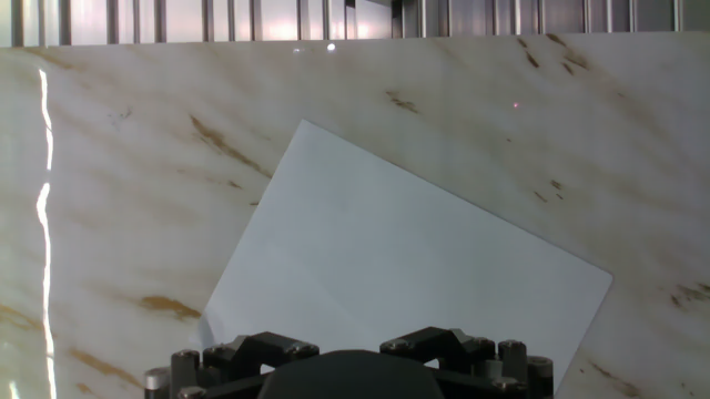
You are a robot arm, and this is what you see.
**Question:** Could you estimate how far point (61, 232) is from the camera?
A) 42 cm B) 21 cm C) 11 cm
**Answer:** A

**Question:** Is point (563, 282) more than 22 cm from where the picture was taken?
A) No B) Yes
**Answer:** B

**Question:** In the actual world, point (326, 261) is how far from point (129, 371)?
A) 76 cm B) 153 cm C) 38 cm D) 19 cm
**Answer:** D

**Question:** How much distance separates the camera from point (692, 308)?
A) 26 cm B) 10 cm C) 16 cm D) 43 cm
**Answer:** D

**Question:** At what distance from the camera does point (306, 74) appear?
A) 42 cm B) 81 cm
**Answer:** A

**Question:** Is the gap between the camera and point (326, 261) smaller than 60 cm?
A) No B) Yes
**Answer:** B

